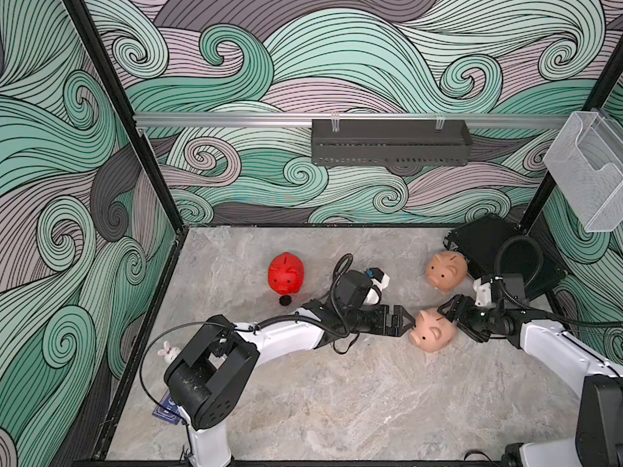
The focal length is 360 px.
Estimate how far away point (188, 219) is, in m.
1.262
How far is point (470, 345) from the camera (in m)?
0.952
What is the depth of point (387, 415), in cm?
84.5
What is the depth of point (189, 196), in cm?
119.7
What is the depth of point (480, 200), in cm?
120.7
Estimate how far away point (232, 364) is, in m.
0.477
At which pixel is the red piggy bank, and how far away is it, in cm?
(286, 275), 100.3 cm
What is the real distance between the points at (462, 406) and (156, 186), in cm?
105.2
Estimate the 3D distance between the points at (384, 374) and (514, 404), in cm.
31.0
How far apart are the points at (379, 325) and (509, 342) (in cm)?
25.3
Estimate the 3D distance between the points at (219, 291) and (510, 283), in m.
0.770
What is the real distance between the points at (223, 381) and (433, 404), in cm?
57.2
